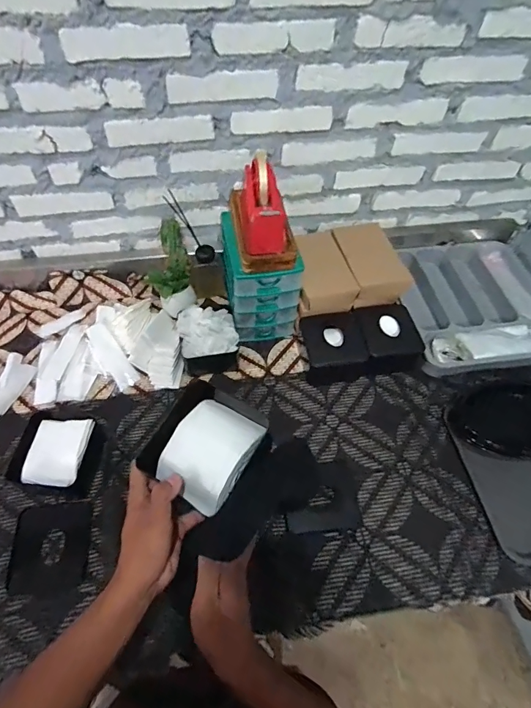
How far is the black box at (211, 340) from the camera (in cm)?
82.6
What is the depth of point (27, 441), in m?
0.655
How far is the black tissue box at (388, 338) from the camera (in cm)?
83.4
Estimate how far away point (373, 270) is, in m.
0.835
